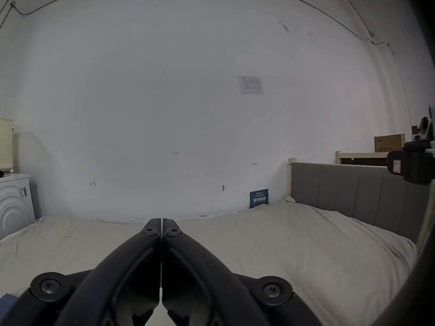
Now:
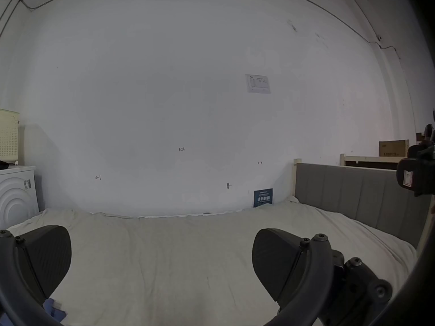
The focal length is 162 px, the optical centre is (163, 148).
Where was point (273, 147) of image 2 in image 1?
[267, 148]
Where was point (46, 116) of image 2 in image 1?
[40, 123]
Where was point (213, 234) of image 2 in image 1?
[209, 238]
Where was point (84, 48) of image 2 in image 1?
[76, 53]
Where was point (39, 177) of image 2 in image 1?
[35, 185]
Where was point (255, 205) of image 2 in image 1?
[251, 206]
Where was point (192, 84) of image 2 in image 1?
[184, 88]
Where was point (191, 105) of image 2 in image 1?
[183, 109]
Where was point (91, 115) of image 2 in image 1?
[85, 121]
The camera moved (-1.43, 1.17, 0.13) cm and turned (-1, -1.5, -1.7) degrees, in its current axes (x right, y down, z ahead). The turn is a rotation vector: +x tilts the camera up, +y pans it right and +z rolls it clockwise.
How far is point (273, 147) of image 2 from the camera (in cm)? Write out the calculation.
Match in image 1: (267, 148)
Lens distortion: too large to triangulate
Estimated depth: about 110.3 cm
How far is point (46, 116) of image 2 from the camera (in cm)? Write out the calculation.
Match in image 1: (40, 123)
Lens distortion: too large to triangulate
Estimated depth: about 121.4 cm
